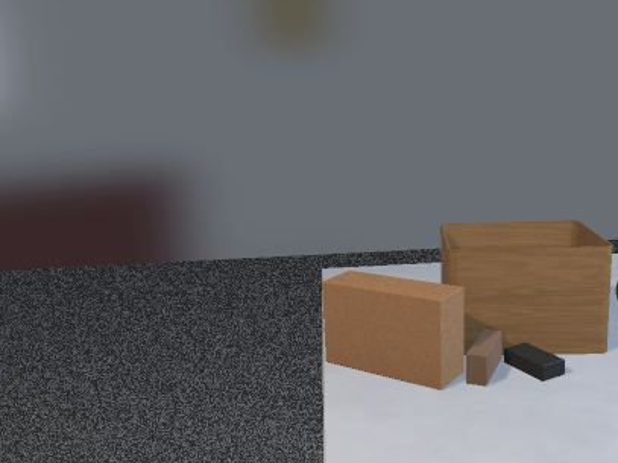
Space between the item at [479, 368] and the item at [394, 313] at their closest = 0.010 m
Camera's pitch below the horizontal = 12 deg
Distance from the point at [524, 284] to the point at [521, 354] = 0.083 m
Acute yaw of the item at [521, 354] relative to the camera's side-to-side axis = 65 deg
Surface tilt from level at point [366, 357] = 90 deg
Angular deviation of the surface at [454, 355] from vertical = 0 deg
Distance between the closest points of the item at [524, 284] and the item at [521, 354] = 0.006 m
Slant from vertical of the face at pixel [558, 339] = 0 deg
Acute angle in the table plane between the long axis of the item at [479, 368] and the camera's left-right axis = 62 deg
